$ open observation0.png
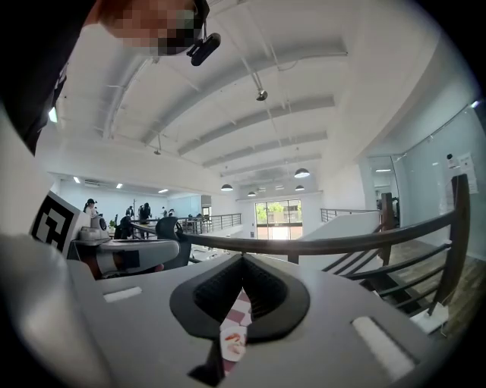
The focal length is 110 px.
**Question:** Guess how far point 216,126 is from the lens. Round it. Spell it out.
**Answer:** Three hundred nine centimetres

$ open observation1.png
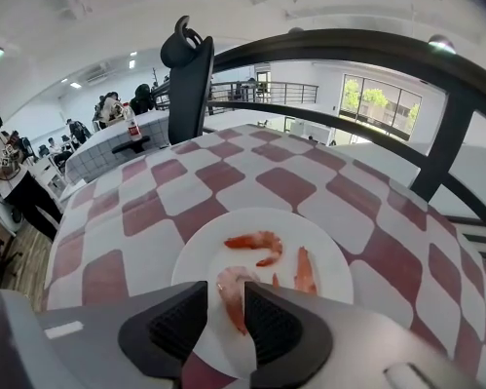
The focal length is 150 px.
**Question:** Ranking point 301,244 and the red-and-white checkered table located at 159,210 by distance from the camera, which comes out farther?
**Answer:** The red-and-white checkered table located at 159,210

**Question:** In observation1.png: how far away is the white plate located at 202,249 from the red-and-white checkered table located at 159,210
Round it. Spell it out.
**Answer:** Ten centimetres

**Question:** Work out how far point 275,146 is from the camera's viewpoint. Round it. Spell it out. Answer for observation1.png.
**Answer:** Thirty-three centimetres

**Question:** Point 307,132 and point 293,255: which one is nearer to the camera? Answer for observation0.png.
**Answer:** Point 293,255

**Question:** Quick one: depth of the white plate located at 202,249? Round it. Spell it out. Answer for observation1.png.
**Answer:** Thirteen centimetres

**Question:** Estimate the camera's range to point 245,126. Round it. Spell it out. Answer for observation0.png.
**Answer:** Two hundred ninety-six centimetres

